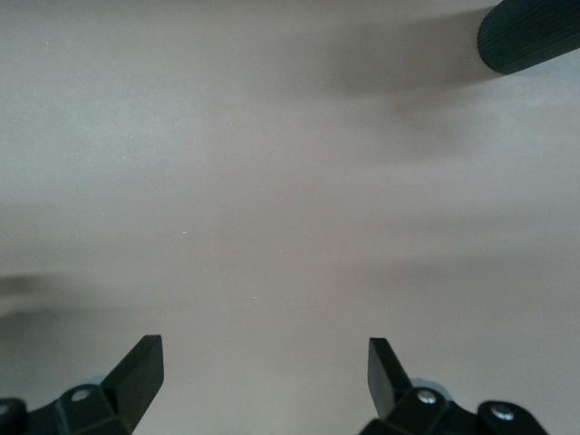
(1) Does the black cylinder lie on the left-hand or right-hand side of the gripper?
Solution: My answer: right.
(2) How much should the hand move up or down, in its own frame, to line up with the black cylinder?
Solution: Go 0.240 metres up.
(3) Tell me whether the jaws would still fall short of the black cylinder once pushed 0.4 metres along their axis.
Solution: Nope.
